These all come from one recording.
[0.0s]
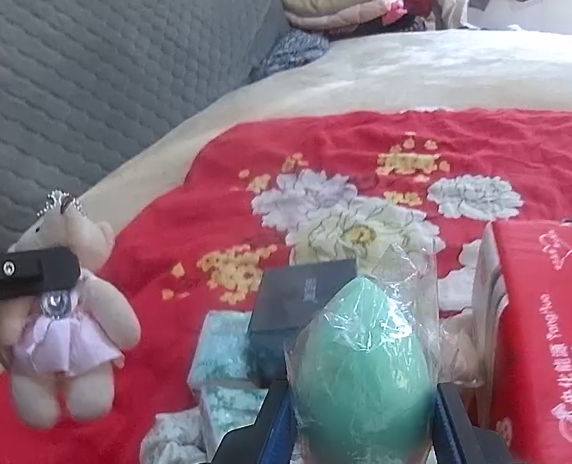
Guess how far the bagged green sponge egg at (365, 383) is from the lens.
10.1 centimeters

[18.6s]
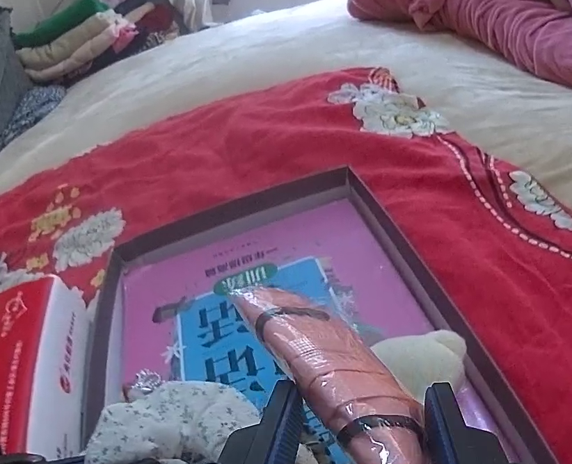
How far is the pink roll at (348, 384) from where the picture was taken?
10.6 centimeters

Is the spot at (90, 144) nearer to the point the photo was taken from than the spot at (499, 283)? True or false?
false

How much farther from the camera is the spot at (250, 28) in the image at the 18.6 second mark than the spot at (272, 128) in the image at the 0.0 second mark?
65.4 centimeters

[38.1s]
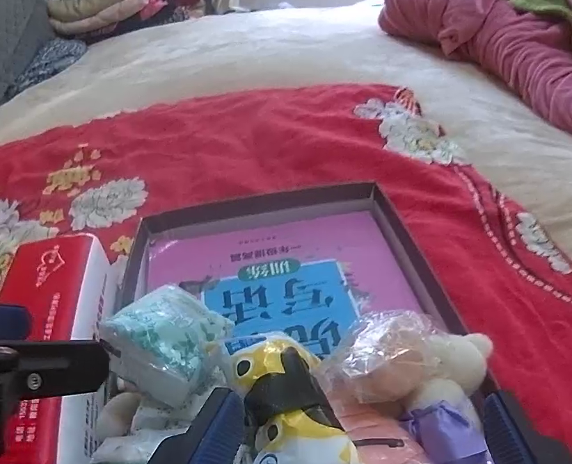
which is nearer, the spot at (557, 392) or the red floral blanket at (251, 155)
the spot at (557, 392)

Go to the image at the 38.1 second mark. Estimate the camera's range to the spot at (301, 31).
121.9 centimeters

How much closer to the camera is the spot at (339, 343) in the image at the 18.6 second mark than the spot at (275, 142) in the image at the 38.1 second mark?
41.0 centimeters

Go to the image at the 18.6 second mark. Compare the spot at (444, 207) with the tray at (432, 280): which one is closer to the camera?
the tray at (432, 280)

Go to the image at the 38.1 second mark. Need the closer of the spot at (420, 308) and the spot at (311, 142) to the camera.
the spot at (420, 308)

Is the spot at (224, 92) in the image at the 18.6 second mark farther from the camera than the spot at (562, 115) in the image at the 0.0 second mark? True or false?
true

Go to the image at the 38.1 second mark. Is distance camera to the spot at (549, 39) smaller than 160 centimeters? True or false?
true

